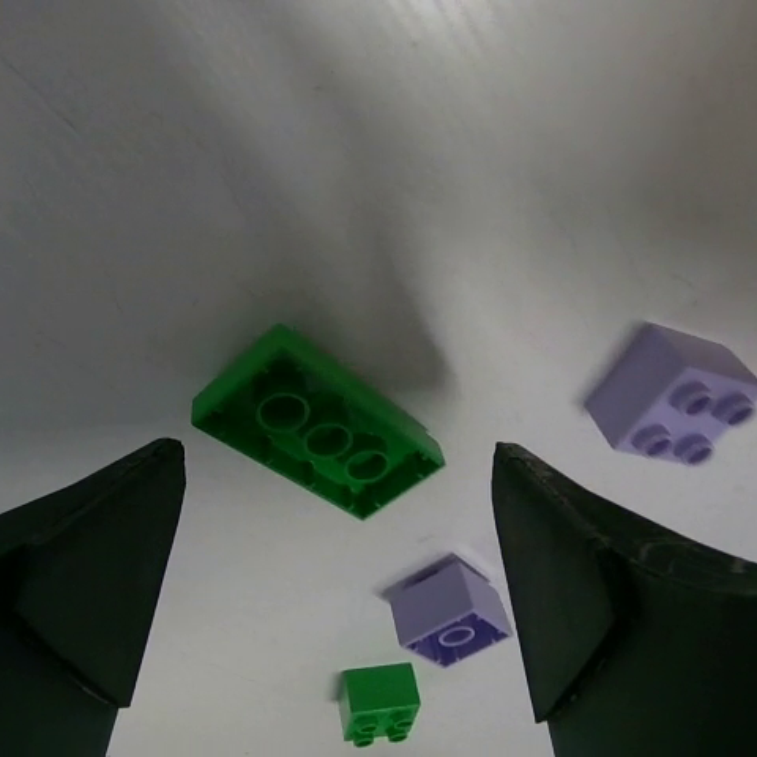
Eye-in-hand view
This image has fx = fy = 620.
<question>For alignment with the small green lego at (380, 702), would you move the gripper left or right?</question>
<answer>right</answer>
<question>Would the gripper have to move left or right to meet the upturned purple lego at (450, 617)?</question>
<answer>right</answer>
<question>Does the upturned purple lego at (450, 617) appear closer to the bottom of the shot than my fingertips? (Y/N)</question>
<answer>Y</answer>
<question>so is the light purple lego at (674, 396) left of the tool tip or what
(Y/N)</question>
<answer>N</answer>
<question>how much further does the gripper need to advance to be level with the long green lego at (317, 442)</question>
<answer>11 millimeters</answer>
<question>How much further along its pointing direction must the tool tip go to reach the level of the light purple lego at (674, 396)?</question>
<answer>19 millimeters</answer>
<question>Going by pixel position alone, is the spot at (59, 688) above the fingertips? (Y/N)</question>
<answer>N</answer>
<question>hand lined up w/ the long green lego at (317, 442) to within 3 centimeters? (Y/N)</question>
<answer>Y</answer>
